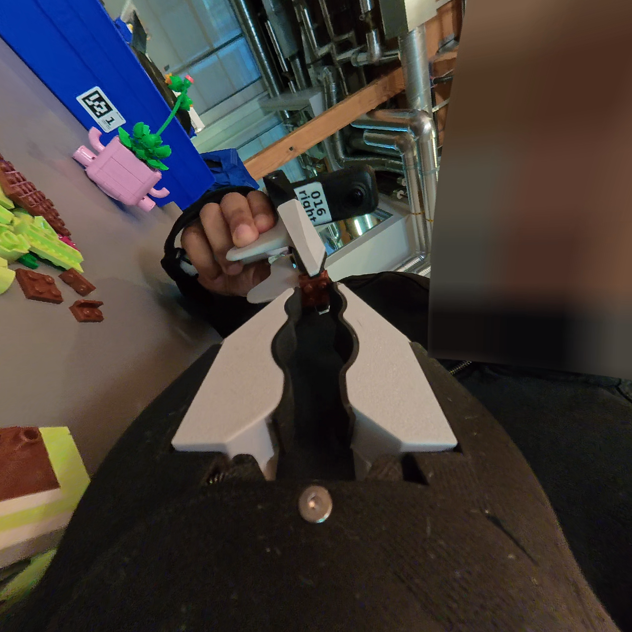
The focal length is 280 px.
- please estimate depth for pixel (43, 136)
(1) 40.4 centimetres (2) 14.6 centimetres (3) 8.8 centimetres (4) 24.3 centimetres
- 4
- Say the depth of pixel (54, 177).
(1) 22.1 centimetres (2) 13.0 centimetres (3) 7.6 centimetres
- 1
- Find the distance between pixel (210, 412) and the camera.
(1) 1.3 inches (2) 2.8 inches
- 2
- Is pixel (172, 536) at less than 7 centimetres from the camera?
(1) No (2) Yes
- 2
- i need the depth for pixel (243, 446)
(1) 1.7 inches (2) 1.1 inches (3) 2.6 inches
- 3
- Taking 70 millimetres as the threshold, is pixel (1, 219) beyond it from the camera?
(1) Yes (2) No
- 1
